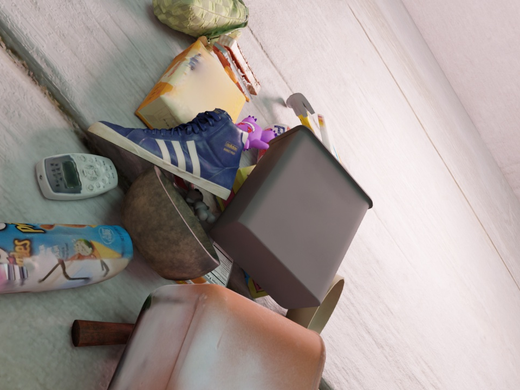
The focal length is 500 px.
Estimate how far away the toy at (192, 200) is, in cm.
78.4
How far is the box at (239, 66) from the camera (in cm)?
95.8
